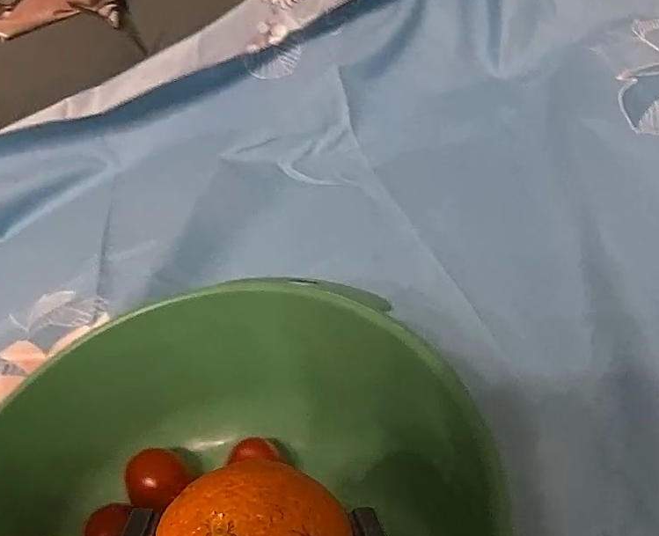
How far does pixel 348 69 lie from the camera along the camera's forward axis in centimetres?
42.9

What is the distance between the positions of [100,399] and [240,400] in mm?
62

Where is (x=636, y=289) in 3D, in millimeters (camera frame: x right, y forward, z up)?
(164, 257, -3)

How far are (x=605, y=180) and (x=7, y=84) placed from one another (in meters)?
0.565

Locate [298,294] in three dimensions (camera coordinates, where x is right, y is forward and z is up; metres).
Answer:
(-0.011, 0.195, -0.009)

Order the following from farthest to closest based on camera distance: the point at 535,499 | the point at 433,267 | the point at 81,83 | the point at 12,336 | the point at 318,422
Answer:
the point at 81,83
the point at 12,336
the point at 433,267
the point at 318,422
the point at 535,499

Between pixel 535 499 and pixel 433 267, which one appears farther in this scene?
pixel 433 267

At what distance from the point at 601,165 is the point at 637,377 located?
17.3 centimetres

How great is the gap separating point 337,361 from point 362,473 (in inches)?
1.78

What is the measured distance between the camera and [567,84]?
413mm

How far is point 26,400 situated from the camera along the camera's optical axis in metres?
0.194

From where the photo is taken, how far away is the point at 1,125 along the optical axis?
19.18 inches

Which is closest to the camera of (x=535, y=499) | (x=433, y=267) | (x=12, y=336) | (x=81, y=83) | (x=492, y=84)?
(x=535, y=499)

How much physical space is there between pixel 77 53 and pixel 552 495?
22.55 inches

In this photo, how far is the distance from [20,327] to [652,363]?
40.5 centimetres

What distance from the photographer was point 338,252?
33.4 centimetres

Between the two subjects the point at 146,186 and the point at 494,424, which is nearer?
the point at 494,424

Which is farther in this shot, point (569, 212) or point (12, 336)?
point (12, 336)

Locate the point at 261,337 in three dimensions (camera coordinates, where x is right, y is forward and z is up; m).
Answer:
(-0.026, 0.210, -0.027)

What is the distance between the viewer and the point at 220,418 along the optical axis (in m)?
0.230

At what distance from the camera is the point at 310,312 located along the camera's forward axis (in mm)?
195

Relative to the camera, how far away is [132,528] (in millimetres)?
94

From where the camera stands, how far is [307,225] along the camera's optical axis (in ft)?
1.183
